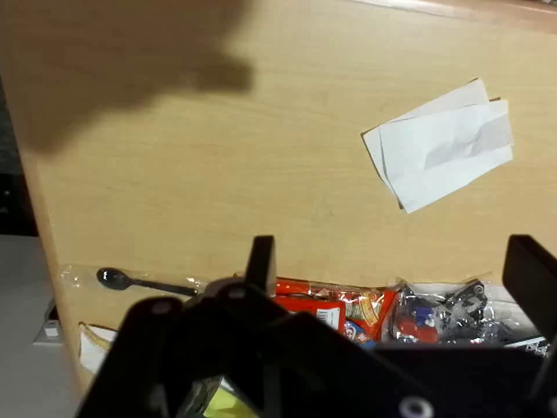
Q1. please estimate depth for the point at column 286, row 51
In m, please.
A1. 0.451 metres, roughly.

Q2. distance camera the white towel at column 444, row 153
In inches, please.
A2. 20.3 inches or so.

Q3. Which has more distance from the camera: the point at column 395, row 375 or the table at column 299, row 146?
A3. The table at column 299, row 146 lies farther out.

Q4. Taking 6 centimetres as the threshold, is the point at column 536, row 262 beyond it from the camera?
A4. Yes.

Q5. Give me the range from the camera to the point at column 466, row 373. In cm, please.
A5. It's roughly 8.4 centimetres from the lens.

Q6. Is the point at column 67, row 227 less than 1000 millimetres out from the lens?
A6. Yes.

